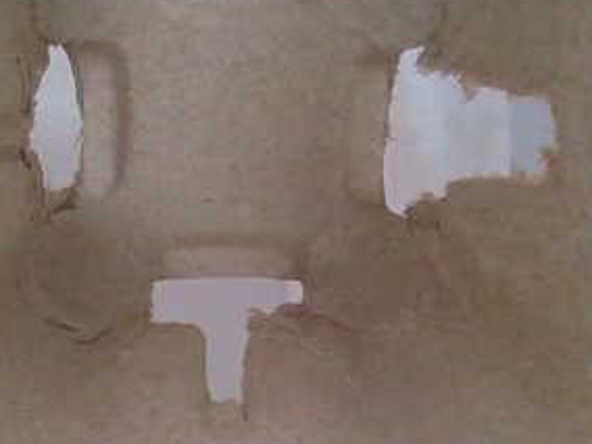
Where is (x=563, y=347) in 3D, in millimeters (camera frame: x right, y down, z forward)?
(29, 14, 91)

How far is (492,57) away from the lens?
102 mm

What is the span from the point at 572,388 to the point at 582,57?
0.113 feet

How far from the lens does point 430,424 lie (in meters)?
0.099

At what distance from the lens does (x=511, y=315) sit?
3.90 inches

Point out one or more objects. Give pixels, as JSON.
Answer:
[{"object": "brown pulp cup carrier", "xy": [217, 180]}]

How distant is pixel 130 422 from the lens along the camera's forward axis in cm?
9.5

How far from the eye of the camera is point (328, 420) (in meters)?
0.099

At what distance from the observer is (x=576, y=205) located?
0.088 meters

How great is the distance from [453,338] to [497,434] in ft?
0.049

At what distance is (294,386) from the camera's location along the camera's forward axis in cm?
10.3

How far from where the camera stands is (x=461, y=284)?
10.7 centimetres

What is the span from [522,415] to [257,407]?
3.1cm

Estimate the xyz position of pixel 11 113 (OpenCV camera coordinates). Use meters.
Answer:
(-0.034, -0.013, 0.098)
